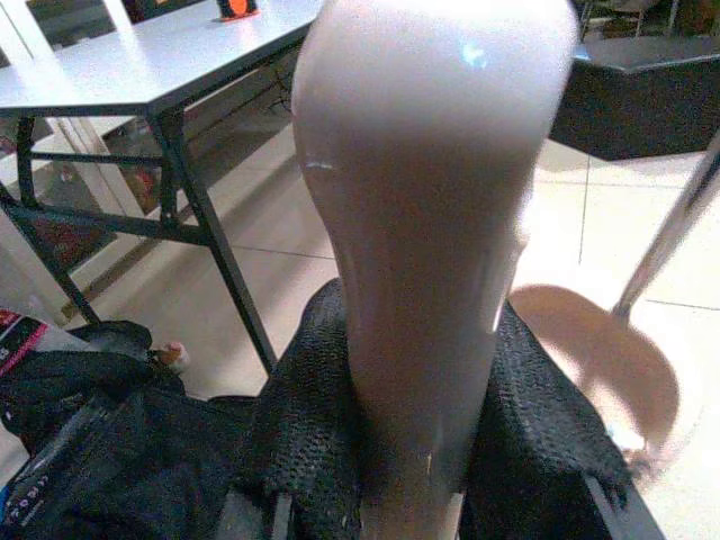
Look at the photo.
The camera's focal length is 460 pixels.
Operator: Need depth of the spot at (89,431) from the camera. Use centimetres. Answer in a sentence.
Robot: The distance from the camera to the spot at (89,431) is 75.0 cm.
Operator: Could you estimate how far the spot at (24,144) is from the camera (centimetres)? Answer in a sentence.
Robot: Relative to the camera, the spot at (24,144) sits at a depth of 88.2 cm.
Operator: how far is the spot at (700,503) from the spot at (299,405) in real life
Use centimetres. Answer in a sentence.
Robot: Measured in 3D, the distance from the spot at (299,405) to the spot at (700,503) is 88.2 cm.
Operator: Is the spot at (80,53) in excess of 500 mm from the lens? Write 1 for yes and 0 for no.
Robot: 1
